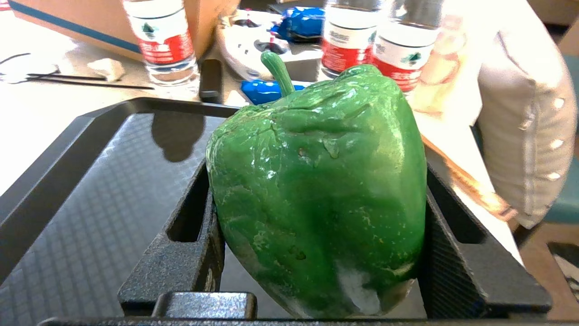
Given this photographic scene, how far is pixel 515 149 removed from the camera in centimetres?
48.4

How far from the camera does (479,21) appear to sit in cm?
31.3

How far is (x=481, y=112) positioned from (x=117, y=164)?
0.533 metres

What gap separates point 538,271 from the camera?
1.173 meters

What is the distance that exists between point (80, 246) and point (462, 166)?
1.348 feet

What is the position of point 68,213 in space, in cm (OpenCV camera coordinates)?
(-22.6, 5.1, 29.4)

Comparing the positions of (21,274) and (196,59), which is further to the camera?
(196,59)

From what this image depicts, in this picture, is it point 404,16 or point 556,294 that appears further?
point 556,294

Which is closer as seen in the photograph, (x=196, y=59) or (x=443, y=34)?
(x=443, y=34)

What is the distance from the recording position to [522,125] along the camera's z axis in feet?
1.424

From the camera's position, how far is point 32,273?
0.828 ft

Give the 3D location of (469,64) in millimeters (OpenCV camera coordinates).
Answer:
(217, -119, 356)

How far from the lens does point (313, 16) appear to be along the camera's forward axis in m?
0.432

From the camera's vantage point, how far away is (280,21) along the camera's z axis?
44.4 cm

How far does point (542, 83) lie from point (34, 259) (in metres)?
0.615

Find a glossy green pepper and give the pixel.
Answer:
(317, 195)

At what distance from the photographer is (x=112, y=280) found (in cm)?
25.0

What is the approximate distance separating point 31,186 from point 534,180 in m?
0.741
